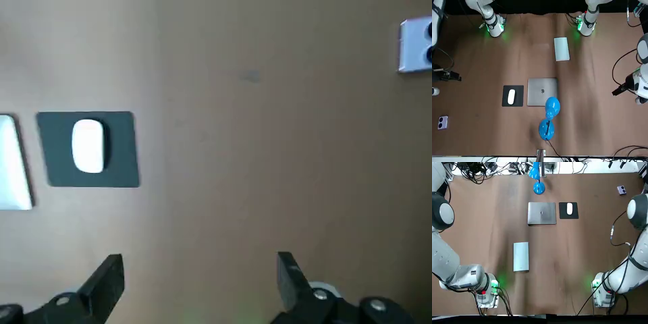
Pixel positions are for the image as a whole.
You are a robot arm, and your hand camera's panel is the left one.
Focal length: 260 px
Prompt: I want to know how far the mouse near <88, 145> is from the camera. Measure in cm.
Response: Estimated at 53.1 centimeters.

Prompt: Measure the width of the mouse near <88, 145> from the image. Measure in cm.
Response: About 6.8 centimeters across.

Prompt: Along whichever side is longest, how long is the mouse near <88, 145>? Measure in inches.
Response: Best guess, 4.4 inches.

